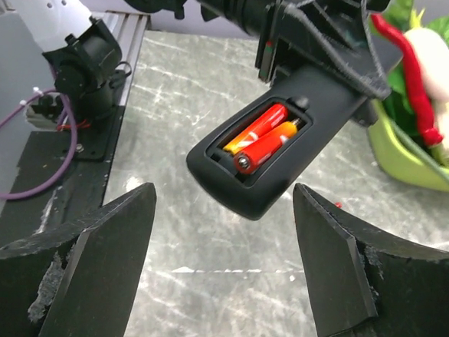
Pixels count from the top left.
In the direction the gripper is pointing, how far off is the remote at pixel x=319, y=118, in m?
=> 0.037 m.
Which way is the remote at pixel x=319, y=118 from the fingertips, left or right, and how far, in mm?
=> Right 51 mm.
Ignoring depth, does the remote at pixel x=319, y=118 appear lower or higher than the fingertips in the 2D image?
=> Higher.
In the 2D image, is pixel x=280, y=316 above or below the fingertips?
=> Below.
